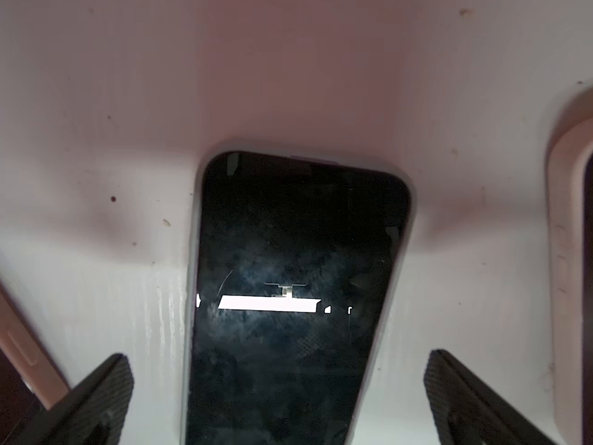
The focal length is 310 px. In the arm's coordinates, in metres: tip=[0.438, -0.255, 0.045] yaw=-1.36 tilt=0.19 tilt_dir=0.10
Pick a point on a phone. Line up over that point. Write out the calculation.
Phone: pixel (301, 227)
Where the gripper would land: (278, 306)
Offset right in the picture ≈ 0.009 m
Offset up in the picture ≈ 0.031 m
Picture right, in the arm's axes = (cos(yaw), sin(yaw)) = (cos(-1.36), sin(-1.36)) = (0.209, -0.978)
Picture up, in the arm's axes = (-sin(yaw), cos(yaw)) = (0.978, 0.209)
Move = offset right × picture right + offset up × picture up = 0.009 × (0.209, -0.978) + 0.031 × (0.978, 0.209) = (0.032, -0.002) m
Target = tip + move = (0.438, -0.255) + (0.032, -0.002) = (0.470, -0.257) m
Distance to move = √(0.032² + (-0.002)²) = 0.032 m
Lined up to begin with (within 0.02 m)? 0.032 ≥ 0.02, so no
